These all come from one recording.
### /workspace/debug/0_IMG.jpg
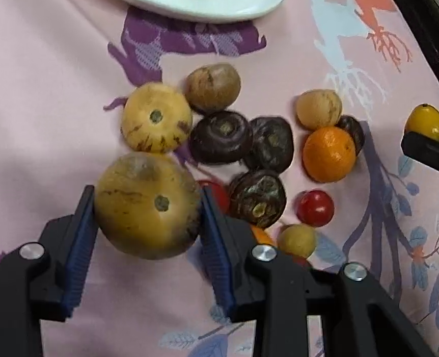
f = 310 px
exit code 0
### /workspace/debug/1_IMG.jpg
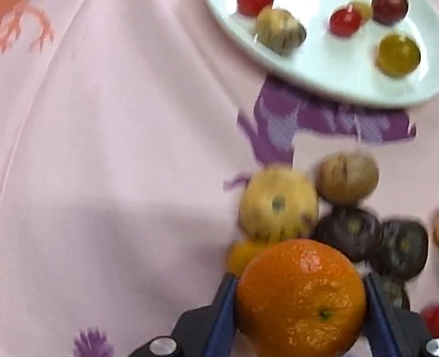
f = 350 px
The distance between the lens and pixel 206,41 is 26.7 centimeters.
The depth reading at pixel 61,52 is 24.5 centimeters.
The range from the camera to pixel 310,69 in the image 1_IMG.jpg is 26.7 centimeters.
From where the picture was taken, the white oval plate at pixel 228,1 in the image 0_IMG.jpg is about 27.5 centimeters away.
